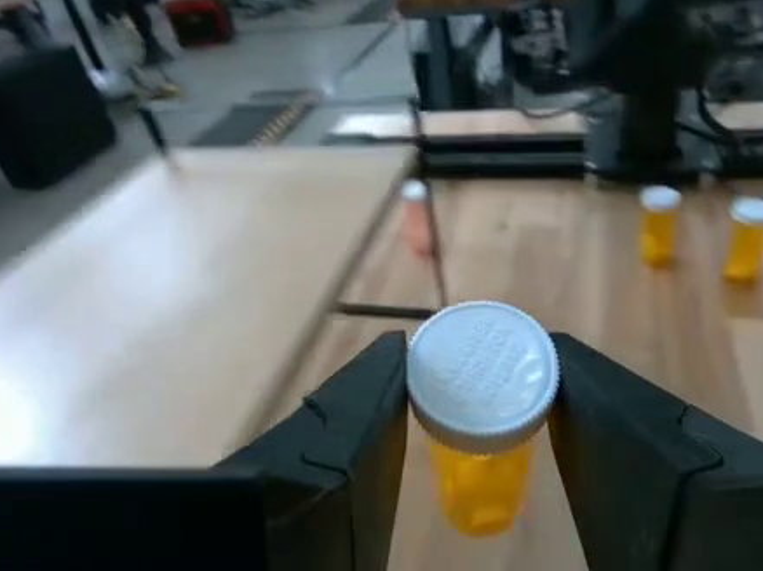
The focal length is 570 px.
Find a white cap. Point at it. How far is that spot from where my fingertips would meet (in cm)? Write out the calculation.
Where the fingertips would meet: at (485, 361), depth: about 11.0 cm
White cap: at (483, 356), depth: about 9.6 cm
Forward = object depth - fingertip depth = 9.6 - 11.0 = -1.4 cm
Right of the fingertips: about -0.2 cm
Down from the fingertips: about -0.3 cm
Straight-line distance = sqrt(forward^2 + right^2 + down^2) = sqrt((-1.4)^2 + (-0.2)^2 + (-0.3)^2) = 1.4 cm
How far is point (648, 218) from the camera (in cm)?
44.2
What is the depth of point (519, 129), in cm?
69.0
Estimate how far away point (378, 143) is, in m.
0.683
